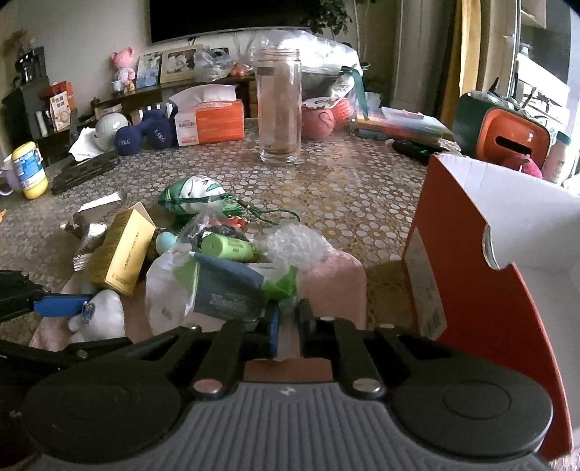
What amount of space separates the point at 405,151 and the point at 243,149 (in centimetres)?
29.6

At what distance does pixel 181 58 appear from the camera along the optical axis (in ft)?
4.988

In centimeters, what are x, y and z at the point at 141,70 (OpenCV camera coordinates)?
(-109.4, -128.9, 153.0)

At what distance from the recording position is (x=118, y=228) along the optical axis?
0.647ft

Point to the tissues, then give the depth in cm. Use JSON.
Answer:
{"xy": [212, 121], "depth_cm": 44.9}

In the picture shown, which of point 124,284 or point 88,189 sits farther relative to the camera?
point 88,189

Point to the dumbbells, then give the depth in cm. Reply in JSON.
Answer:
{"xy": [145, 134], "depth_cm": 47.7}

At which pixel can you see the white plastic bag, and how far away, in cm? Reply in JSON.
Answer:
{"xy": [170, 290], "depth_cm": 15.3}

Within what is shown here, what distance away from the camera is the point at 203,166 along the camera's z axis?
400 mm

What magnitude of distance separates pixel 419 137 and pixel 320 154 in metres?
0.230

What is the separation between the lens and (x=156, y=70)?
1.547 meters

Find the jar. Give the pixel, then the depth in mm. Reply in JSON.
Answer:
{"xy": [279, 109], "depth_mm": 350}

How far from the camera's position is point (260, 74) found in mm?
316

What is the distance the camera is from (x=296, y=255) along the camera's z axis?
215 mm

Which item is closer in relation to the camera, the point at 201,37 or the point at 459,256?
the point at 459,256

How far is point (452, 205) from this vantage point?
0.478ft

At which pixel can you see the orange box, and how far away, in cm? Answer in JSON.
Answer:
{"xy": [471, 290], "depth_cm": 11.6}

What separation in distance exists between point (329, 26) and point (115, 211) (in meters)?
1.712

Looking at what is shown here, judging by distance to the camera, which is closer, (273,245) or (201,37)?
(273,245)

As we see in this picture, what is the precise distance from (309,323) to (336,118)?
479 millimetres

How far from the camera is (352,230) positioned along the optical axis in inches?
10.95

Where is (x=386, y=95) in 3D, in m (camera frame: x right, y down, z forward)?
(0.644, -0.941, 1.491)
